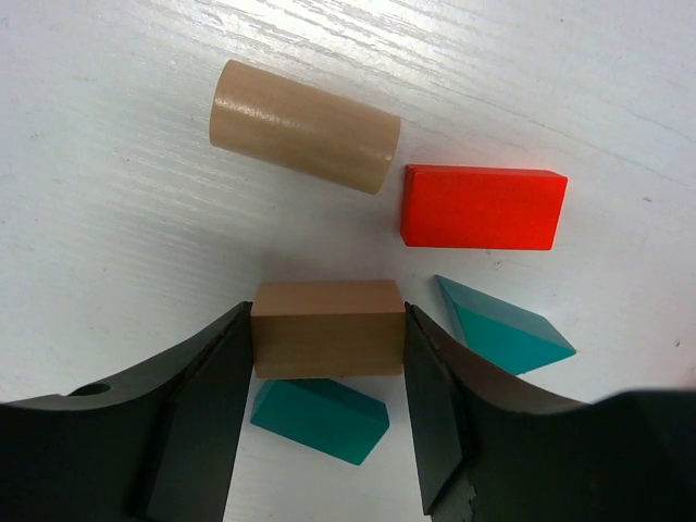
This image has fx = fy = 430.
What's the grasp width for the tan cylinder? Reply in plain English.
A gripper closing on the tan cylinder needs an opening of about 2.2 centimetres.

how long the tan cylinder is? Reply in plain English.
In the real world, the longest dimension of the tan cylinder is about 4.9 centimetres.

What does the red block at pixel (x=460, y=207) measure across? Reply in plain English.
To fit around the red block at pixel (x=460, y=207), the fingers should spread 2.6 centimetres.

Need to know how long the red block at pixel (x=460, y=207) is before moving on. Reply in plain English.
The object referred to as the red block at pixel (x=460, y=207) is roughly 5.1 centimetres long.

